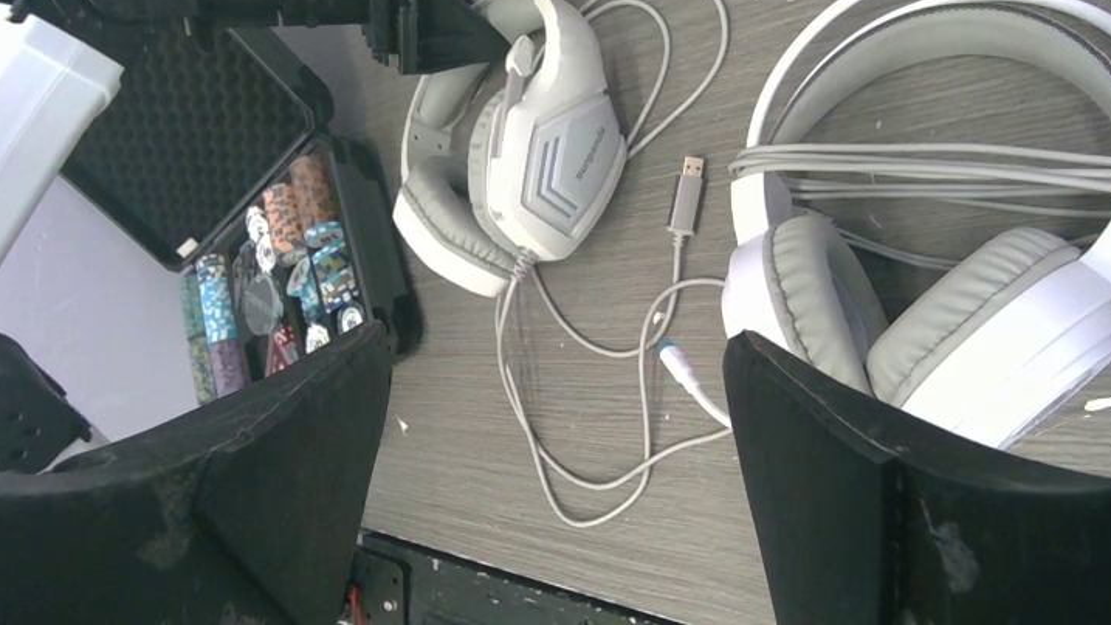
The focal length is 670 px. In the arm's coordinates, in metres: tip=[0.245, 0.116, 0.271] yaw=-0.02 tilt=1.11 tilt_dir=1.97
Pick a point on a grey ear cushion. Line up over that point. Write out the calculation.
Grey ear cushion: at (1026, 253)
Spot straight below the gripper: (810, 331)
Offset right in the image ~ 0.074 m
Offset up in the image ~ 0.028 m
Image right, in the arm's axes = (cos(yaw), sin(yaw)) = (cos(-0.02), sin(-0.02)) = (1.000, -0.020)
Image up, in the arm's axes = (-sin(yaw), cos(yaw)) = (0.020, 1.000)
Move = offset right * image right + offset up * image up = 0.074 * (1.000, -0.020) + 0.028 * (0.020, 1.000) = (0.075, 0.027) m
New position = tip + move = (0.245, 0.116) + (0.075, 0.027) = (0.320, 0.143) m
Distance to move = sqrt(0.075**2 + 0.027**2) = 0.080 m
Lined up to begin with (within 0.02 m)? 0.080 >= 0.02, so no
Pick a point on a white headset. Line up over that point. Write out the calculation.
White headset: at (505, 207)
Spot straight below the gripper: (810, 331)
Offset right in the image ~ -0.170 m
Offset up in the image ~ 0.070 m
Image right, in the arm's axes = (cos(yaw), sin(yaw)) = (cos(-0.02), sin(-0.02)) = (1.000, -0.020)
Image up, in the arm's axes = (-sin(yaw), cos(yaw)) = (0.020, 1.000)
Move = offset right * image right + offset up * image up = -0.170 * (1.000, -0.020) + 0.070 * (0.020, 1.000) = (-0.169, 0.073) m
New position = tip + move = (0.245, 0.116) + (-0.169, 0.073) = (0.076, 0.189) m
Distance to move = sqrt((-0.169)**2 + 0.073**2) = 0.184 m
Lined up to begin with (within 0.02 m)? 0.184 >= 0.02, so no
